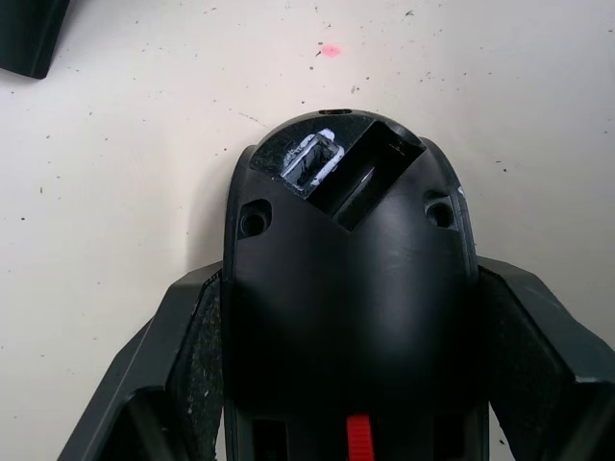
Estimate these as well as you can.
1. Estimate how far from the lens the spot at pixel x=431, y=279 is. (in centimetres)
7.7cm
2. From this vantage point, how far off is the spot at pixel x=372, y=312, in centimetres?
7.5cm
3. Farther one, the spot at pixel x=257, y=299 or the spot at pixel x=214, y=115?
The spot at pixel x=214, y=115
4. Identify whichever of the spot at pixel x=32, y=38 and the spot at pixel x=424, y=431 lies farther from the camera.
The spot at pixel x=32, y=38
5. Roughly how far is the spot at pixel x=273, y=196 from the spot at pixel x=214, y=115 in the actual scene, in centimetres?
5.4cm
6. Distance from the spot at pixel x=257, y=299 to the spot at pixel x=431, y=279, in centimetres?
3.6cm
